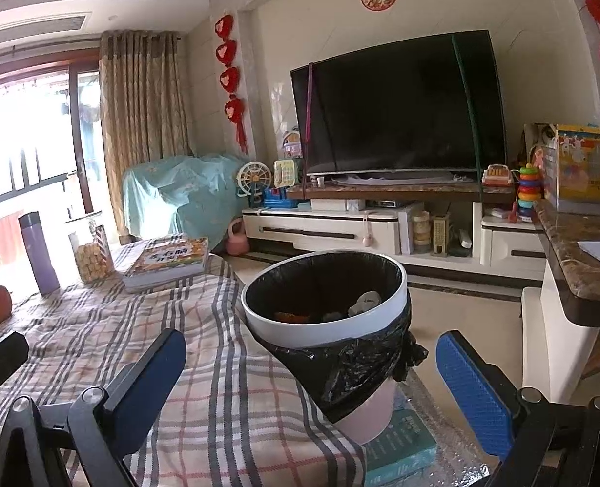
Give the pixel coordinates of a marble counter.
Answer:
[593, 265]

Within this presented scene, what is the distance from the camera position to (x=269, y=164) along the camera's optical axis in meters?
2.30

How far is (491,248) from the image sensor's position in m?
1.11

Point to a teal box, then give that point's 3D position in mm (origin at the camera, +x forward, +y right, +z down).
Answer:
(401,446), at (337, 141, 288)

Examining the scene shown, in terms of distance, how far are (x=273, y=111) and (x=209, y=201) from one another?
0.84m

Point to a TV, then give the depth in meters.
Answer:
(401, 105), 1.332 meters

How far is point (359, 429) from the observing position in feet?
1.11

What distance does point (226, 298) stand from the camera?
374 millimetres

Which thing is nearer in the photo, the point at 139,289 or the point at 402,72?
the point at 139,289

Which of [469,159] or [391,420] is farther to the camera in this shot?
[469,159]

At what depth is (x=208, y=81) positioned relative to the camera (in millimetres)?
2495

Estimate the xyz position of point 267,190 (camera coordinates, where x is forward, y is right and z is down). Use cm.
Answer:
(205.1, -22.3, -36.9)

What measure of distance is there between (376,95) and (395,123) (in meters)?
0.18

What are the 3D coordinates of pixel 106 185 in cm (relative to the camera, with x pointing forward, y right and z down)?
(229.0, -176.7, -52.9)

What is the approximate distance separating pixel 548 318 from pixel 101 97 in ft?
10.62

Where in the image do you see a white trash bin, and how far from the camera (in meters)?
(327, 324), 0.273 meters

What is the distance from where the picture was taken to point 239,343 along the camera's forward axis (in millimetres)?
290

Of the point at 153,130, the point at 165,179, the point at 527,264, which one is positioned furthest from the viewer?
the point at 153,130

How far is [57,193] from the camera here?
9.556 feet

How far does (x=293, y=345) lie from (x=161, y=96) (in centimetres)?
300.9

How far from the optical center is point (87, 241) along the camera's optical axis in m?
0.55
